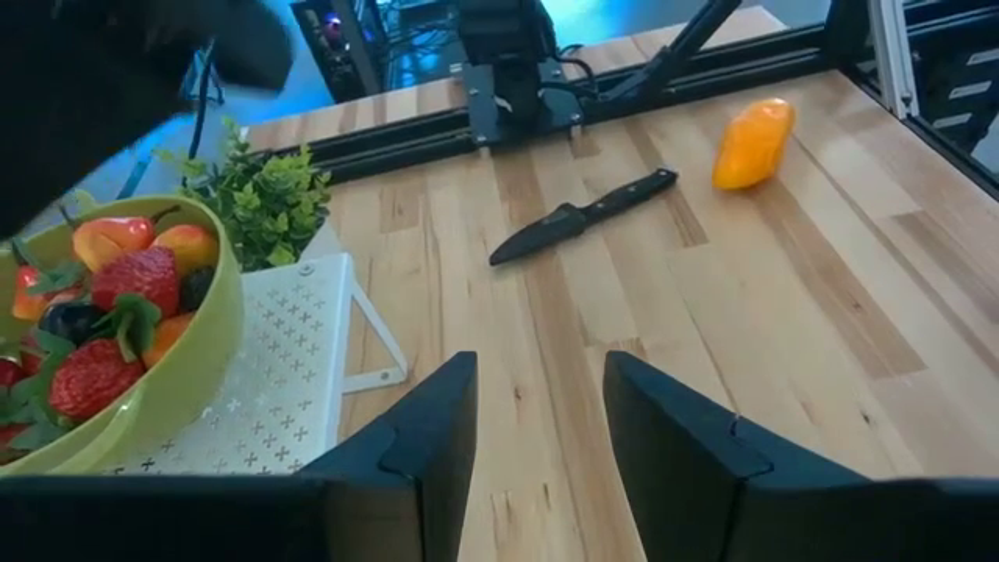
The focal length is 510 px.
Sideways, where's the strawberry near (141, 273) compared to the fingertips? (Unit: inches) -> Left by 6.3 in
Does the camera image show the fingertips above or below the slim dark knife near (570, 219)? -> Below
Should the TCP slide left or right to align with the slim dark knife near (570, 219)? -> Right
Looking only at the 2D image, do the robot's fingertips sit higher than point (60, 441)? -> Yes
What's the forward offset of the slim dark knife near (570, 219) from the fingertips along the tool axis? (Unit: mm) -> Approximately 369 mm
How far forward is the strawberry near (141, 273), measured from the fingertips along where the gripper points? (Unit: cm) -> Approximately 9.9 cm
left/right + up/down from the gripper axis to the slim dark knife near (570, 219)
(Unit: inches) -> Right by 2.0 in and down by 1.9 in
